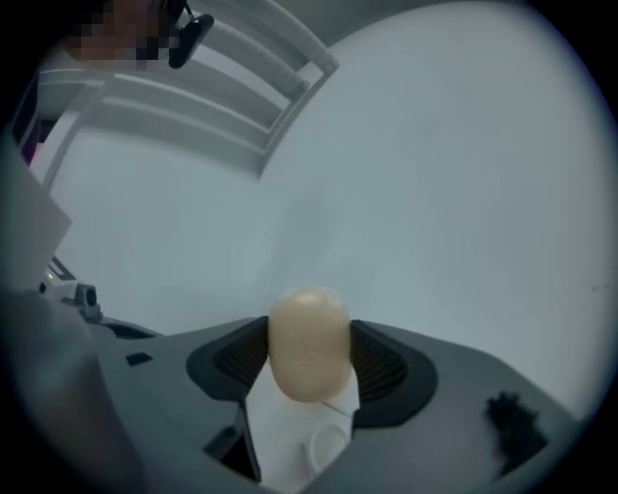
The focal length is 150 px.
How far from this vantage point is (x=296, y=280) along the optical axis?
0.398 m

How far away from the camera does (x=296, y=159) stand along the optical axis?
1.595 ft

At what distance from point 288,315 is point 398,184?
293 mm

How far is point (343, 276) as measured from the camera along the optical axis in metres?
0.305

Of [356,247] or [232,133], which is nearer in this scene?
[356,247]

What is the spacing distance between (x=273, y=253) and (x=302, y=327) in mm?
431

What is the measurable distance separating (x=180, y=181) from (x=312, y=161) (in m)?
0.528

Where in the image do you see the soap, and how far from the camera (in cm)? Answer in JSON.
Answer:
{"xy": [308, 343], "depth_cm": 8.0}

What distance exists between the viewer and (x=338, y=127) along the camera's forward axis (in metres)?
0.367

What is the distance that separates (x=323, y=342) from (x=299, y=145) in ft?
1.995

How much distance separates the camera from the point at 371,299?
258 mm

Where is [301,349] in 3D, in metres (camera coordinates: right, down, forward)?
(-0.005, 0.065, 0.080)

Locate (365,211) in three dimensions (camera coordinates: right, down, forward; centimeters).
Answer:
(11.5, -7.2, 28.9)

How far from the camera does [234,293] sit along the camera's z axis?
585 millimetres

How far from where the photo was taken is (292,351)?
0.080 meters

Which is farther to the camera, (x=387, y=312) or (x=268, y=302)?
(x=268, y=302)

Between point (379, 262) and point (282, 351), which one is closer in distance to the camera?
point (282, 351)

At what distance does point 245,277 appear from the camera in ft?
2.050
